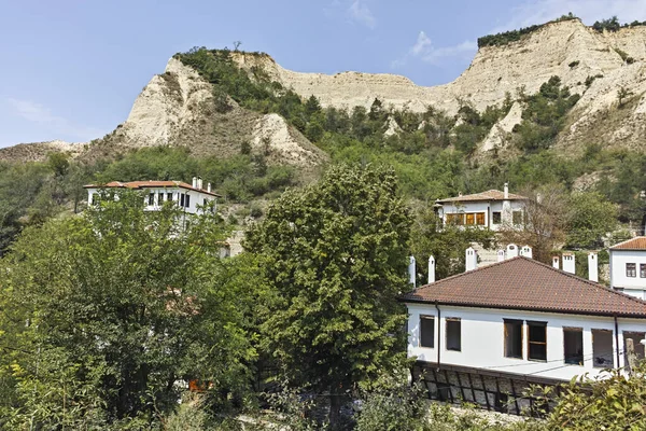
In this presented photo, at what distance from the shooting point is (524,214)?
33.9 m

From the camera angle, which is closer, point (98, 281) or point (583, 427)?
point (583, 427)

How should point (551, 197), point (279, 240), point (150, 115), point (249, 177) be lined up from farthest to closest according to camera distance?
1. point (150, 115)
2. point (249, 177)
3. point (551, 197)
4. point (279, 240)

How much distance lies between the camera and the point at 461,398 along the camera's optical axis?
632 inches

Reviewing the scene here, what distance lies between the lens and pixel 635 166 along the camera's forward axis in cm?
4741

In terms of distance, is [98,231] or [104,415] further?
[98,231]

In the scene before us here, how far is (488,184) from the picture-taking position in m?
55.2

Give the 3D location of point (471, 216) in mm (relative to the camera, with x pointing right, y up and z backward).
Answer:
(12131, -44, -36750)

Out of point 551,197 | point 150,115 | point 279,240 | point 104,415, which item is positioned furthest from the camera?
point 150,115

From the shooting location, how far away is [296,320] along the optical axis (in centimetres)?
1507

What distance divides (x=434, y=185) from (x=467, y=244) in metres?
25.5

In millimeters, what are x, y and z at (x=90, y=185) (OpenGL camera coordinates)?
(-21761, 2777, -42062)

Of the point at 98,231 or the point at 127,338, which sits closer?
the point at 127,338

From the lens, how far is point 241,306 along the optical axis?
15805 millimetres

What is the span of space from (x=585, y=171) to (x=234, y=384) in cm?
5192

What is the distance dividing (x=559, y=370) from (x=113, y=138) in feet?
239

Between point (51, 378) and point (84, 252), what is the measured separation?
3.11 meters

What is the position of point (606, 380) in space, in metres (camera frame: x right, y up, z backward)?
(2.69, -1.57, -4.26)

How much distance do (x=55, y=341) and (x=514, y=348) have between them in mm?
13944

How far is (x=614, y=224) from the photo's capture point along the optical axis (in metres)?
36.4

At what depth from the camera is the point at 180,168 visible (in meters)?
57.2

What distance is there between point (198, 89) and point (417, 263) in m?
60.7

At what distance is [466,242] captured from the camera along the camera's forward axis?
28906 mm
